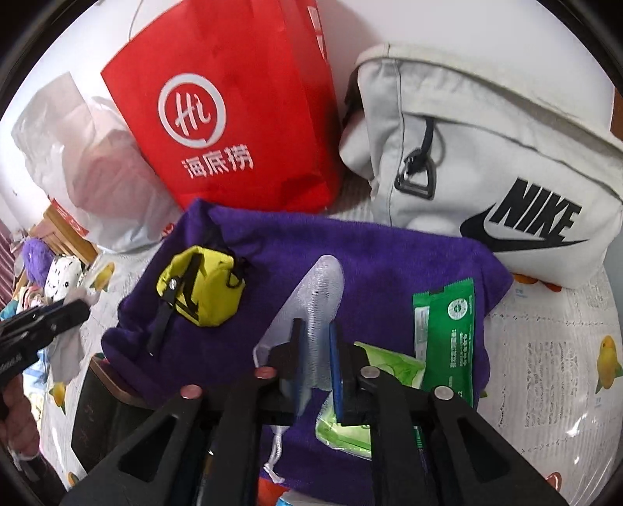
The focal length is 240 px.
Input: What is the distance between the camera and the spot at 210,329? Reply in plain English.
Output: Approximately 206mm.
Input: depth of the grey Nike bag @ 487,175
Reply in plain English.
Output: About 133mm from the camera.
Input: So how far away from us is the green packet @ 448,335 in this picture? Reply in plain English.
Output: 150mm, roughly.
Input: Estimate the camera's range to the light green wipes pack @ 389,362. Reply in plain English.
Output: Around 138mm.
